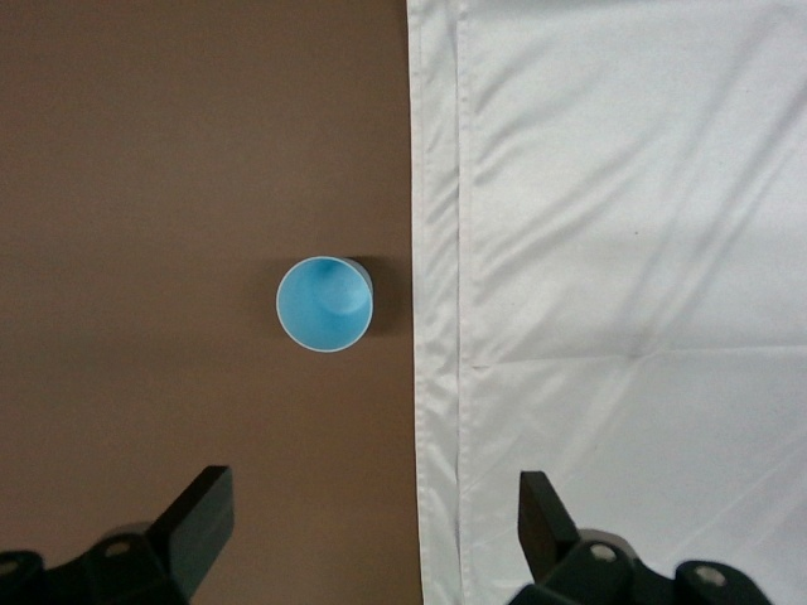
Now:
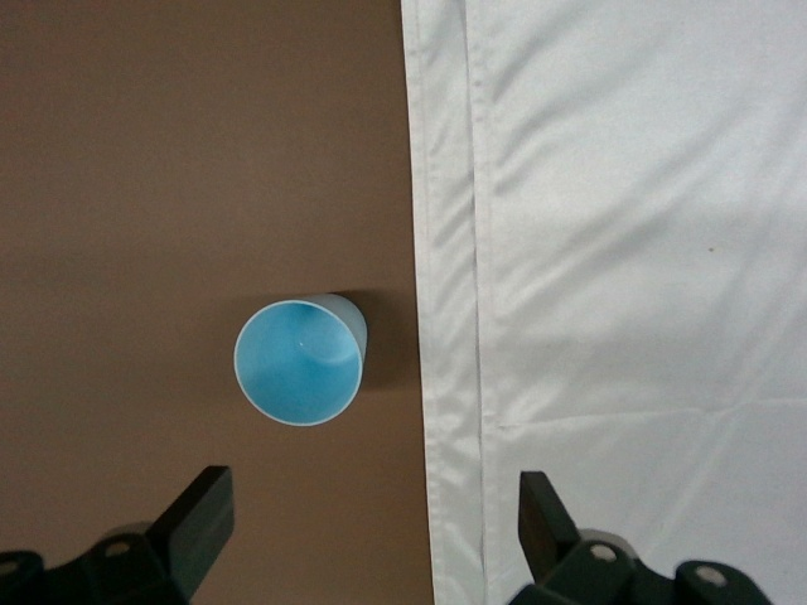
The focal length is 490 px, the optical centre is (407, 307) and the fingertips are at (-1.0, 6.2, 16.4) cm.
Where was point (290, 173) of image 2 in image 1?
[316, 162]
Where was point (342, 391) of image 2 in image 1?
[354, 330]
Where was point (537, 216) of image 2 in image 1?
[506, 202]
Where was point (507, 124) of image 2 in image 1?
[486, 131]
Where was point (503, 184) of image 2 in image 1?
[481, 177]
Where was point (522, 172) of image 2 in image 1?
[496, 168]
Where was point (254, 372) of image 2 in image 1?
[290, 312]
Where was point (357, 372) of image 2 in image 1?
[367, 316]
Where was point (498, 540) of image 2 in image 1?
[470, 457]
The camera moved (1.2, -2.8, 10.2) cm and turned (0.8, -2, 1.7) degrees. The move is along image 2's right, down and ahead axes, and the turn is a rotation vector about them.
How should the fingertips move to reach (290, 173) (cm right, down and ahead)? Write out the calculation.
Match in image 1: (316, 162)
Lens distortion: small
Without the rotation = (316, 162) rotated by (-0.8, 2, -1.7) degrees = (330, 173)
Parallax in x = 330 - 290 = 40 px
Pixels from centre = 330 - 407 = -77 px
Depth = (focal length × move right - pixels from centre × move ahead) / parallax = (490 × 1.2 - (-77) × 10.2) / 40 = (588 - (-785.4)) / 40 = 1373.4 / 40 = 34.3 cm
Right of the camera = (x - centre x) × depth / focal length = (290 - 407) × 34.3 / 490 = -8.2 cm
Down from the camera = (y - centre y) × depth / focal length = (173 - 307) × 34.3 / 490 = -9.4 cm
Offset = (right, down, depth) - fingertips = (-8.2, -9.4, 34.3) - (-1.0, 6.2, 16.4) = (-7.2, -15.6, 17.9) cm
Between the fingers? no
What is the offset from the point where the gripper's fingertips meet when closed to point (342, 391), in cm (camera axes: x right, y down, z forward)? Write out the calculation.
Match in image 1: (354, 330)
Lens distortion: small
Without the rotation = (354, 330) rotated by (-0.8, 2, -1.7) degrees = (372, 338)
Parallax in y = 338 - 391 = -53 px
Pixels from centre = 338 - 307 = 31 px
Depth = (focal length × move down - pixels from centre × move ahead) / parallax = (490 × (-2.8) - 31 × 10.2) / (-53) = (-1372 - 316.2) / (-53) = -1688.2 / (-53) = 31.9 cm
Right of the camera = (x - centre x) × depth / focal length = (342 - 407) × 31.9 / 490 = -4.2 cm
Down from the camera = (y - centre y) × depth / focal length = (391 - 307) × 31.9 / 490 = 5.5 cm
Offset = (right, down, depth) - fingertips = (-4.2, 5.5, 31.9) - (-1.0, 6.2, 16.4) = (-3.2, -0.7, 15.5) cm
Between the fingers? no
